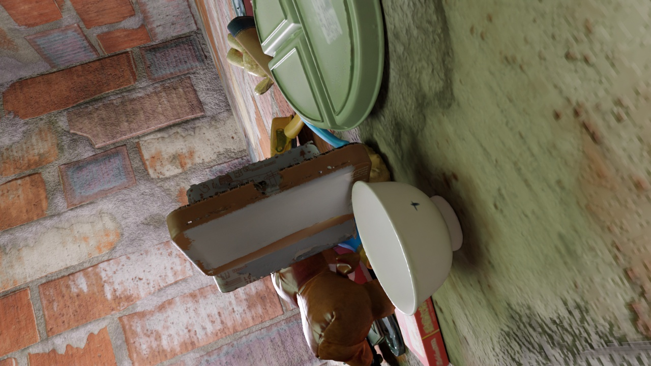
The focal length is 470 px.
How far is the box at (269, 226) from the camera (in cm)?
50.0
